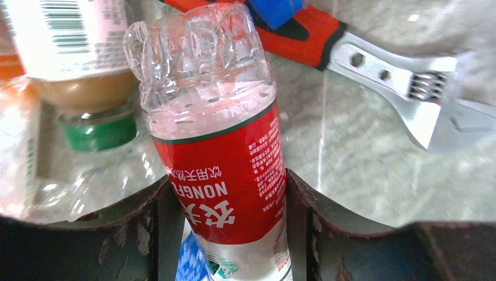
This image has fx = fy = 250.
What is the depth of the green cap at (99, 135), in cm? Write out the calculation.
Real size ≈ 1.7 cm
Edges: (98, 121), (101, 150)
Size in pixels = sqrt((101 - 98)^2 + (150 - 121)^2) = 29 px
Depth = focal length * real size / size in pixels = 250 * 1.7 / 29 = 14.7 cm
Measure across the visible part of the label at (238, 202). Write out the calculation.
Real size ≈ 4.6 cm
Edges: (187, 218), (284, 188)
Size in pixels = sqrt((284 - 187)^2 + (218 - 188)^2) = 102 px
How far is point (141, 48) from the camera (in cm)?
9.1
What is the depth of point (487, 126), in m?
0.16
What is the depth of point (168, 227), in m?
0.10
